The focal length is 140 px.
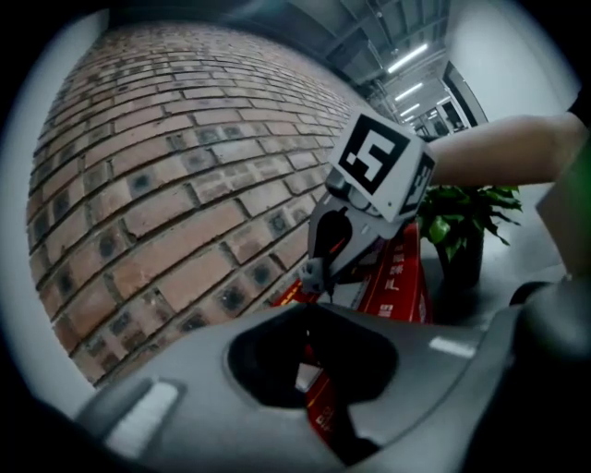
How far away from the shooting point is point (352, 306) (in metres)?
0.134

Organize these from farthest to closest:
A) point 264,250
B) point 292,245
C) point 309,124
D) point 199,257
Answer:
point 309,124
point 292,245
point 264,250
point 199,257

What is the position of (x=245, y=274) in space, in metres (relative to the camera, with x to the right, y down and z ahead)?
(-0.092, 0.067, 0.218)

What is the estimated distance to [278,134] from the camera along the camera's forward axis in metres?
0.344

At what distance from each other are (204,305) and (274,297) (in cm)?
11.7

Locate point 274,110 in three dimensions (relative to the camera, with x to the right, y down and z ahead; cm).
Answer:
(-8.4, -40.7, 36.3)

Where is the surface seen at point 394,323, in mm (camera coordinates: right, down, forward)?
(52, 49, 60)

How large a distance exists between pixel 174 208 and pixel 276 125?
1.174 feet

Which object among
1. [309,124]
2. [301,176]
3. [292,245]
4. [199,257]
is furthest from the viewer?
[309,124]

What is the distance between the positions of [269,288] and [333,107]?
42.11 inches

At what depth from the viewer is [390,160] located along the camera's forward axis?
85 millimetres

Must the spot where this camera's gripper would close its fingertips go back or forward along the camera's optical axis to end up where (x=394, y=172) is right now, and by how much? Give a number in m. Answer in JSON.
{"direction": "back", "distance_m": 0.025}

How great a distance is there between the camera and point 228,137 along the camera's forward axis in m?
0.251

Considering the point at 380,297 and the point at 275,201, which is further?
the point at 275,201

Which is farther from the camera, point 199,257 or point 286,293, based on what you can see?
point 286,293

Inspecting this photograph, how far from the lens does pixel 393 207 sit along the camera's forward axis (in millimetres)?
91

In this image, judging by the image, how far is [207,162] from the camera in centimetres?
21.6

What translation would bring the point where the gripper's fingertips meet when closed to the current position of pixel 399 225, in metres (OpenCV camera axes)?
(0.084, -0.061, 0.004)

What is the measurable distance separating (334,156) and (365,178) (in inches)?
1.61

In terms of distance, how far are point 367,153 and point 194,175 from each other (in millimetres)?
263

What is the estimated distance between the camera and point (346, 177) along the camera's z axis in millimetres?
119

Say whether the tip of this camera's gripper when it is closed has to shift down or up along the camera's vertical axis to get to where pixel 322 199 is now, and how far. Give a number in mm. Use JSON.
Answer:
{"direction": "up", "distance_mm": 101}

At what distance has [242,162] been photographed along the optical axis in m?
0.260

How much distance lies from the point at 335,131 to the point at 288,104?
0.272m

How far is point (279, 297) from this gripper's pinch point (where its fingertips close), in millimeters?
153

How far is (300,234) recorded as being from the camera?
308 millimetres
